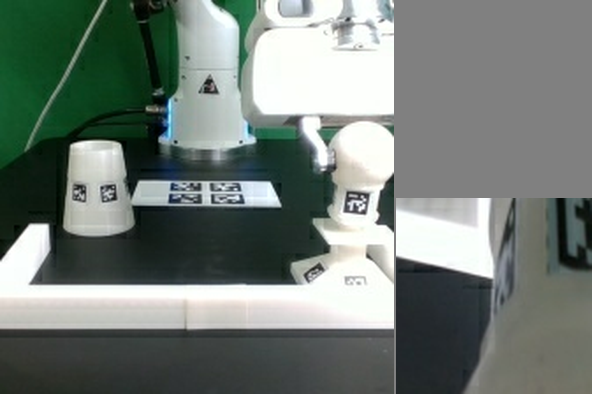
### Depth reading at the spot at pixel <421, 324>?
I'd say 26.3 cm.

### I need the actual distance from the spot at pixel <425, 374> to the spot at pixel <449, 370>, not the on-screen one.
roughly 2.3 cm

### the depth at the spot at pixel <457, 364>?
That's 28.3 cm.

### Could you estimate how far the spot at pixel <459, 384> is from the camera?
29.7 cm, roughly.

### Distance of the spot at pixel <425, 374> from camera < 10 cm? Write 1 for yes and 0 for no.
0

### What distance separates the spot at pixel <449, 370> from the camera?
The depth is 28.8 cm.

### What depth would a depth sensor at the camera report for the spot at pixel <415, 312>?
25.7 cm, roughly.

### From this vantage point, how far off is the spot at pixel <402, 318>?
The camera is 26.2 cm from the spot at pixel <402, 318>.

